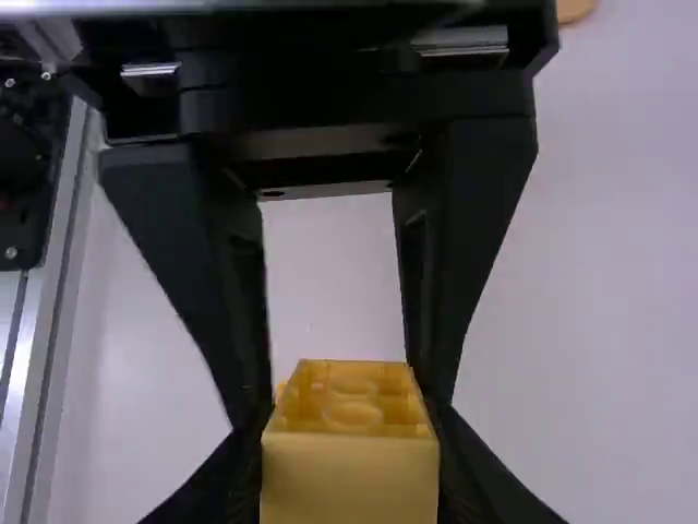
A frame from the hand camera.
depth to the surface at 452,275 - 0.093 meters
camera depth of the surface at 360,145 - 0.100 meters
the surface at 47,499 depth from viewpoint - 0.345 meters
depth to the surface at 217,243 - 0.088 meters
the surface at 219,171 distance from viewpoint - 0.100 meters
